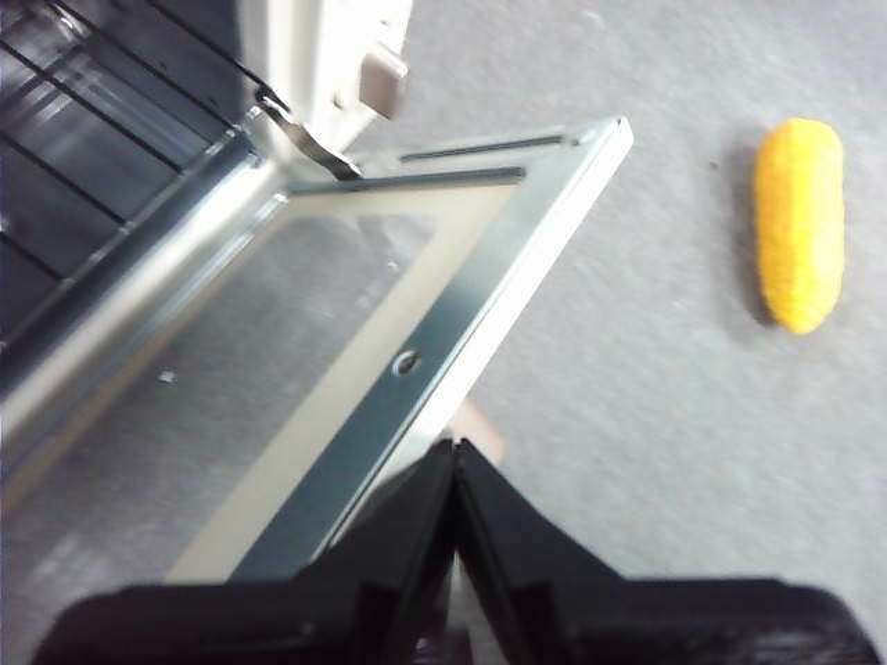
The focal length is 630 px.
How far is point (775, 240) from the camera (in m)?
0.354
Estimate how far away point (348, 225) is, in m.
0.248
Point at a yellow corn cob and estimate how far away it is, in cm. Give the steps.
Location: (800, 223)
Edge pixels: (796, 118), (802, 334)
Span in the image = √((802 - 796)² + (334 - 118)²) = 216 px
Physical span ≈ 13.0 cm
Distance from the camera = focal length · physical span / span in the image = 630 · 13.0 / 216 = 37.9 cm
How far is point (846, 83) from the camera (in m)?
0.448
